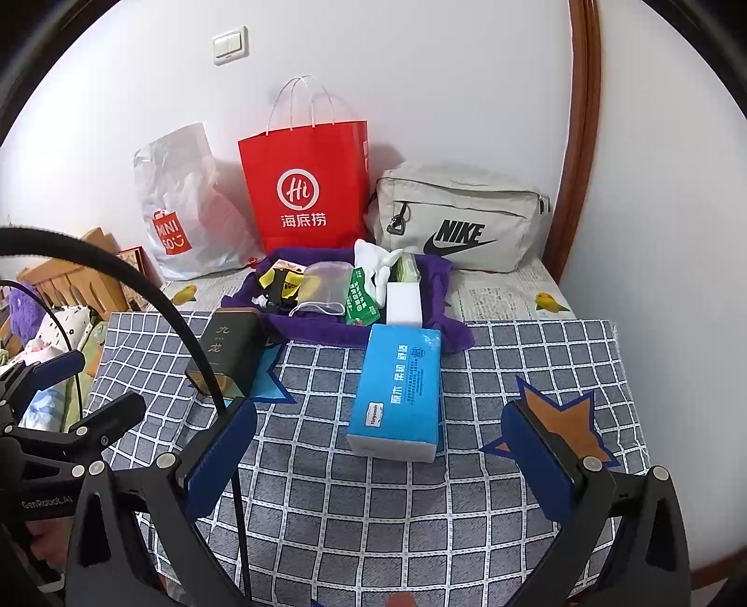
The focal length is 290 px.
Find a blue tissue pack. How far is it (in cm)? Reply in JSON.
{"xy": [398, 401], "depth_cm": 28.0}
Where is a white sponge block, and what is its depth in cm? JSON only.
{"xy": [403, 296], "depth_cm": 42.7}
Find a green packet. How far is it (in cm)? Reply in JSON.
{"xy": [362, 310], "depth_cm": 44.2}
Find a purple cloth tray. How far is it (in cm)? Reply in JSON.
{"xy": [309, 327], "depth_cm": 39.9}
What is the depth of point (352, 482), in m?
0.269
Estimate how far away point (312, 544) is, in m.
0.217
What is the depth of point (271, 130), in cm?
52.0
